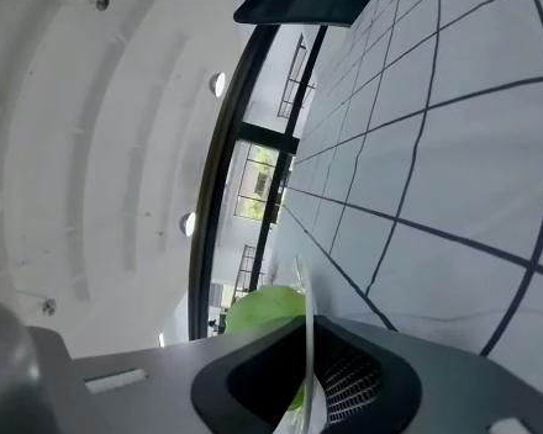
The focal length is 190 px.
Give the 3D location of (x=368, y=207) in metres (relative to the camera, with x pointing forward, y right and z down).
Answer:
(0.115, 0.065, -0.007)

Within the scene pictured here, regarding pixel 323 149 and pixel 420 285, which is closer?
pixel 420 285

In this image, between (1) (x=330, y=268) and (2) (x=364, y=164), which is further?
(1) (x=330, y=268)

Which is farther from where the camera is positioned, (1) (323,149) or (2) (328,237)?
(1) (323,149)

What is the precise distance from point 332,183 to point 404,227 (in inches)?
4.81

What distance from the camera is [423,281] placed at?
5.8 centimetres

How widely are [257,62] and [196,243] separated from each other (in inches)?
25.12

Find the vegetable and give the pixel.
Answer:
(263, 308)

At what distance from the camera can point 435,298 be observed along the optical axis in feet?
0.165

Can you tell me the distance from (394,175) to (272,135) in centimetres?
57.0

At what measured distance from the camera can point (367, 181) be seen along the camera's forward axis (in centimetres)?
12.3

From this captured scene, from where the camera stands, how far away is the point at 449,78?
54 mm

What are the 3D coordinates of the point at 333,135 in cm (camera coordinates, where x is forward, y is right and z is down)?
(22.6, 7.9, -11.0)

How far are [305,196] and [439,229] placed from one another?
24.7 cm

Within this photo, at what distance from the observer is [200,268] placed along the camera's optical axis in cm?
62.5

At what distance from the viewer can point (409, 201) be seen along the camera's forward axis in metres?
0.077

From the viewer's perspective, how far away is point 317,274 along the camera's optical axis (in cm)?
17.6

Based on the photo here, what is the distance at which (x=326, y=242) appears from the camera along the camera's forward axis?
0.174 m
